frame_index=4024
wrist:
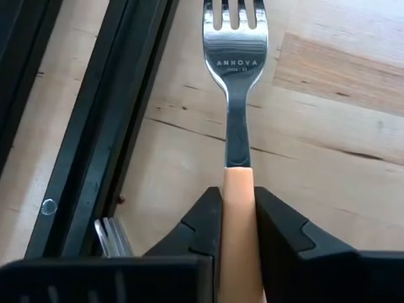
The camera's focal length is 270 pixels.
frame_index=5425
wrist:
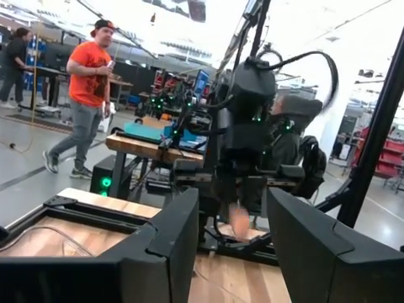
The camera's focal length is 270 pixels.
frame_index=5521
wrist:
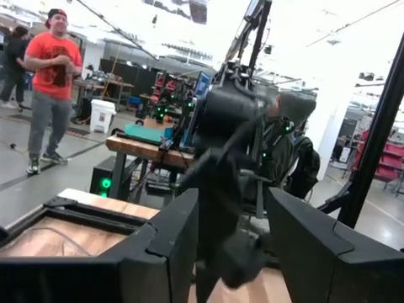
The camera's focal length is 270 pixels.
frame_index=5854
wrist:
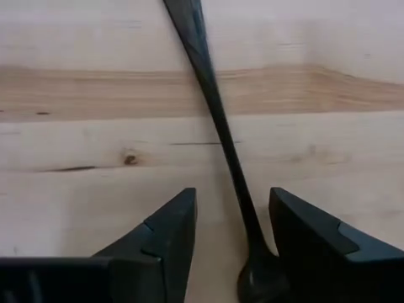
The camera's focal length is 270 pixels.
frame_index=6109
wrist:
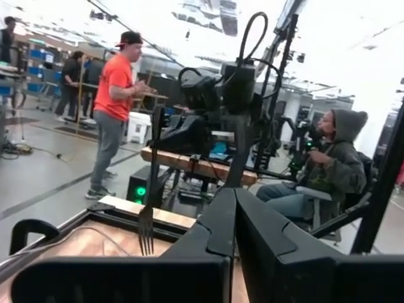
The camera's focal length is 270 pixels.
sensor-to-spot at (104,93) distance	270 centimetres.
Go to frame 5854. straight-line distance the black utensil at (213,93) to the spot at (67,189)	7 centimetres.
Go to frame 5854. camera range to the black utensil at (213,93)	12 centimetres.
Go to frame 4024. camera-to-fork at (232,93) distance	10 centimetres.
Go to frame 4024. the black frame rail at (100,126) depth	10 centimetres.
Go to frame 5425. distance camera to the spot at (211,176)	39 centimetres.
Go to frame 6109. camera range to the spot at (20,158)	361 centimetres.
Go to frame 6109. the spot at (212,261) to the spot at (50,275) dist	2 centimetres.
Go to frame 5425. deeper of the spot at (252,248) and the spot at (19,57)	The spot at (19,57).
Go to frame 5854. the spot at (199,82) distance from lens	12 centimetres.
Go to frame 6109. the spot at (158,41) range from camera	516 centimetres.
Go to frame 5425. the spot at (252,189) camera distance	38 centimetres.
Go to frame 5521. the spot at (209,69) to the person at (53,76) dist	300 centimetres.
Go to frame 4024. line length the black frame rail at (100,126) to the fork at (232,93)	5 centimetres.
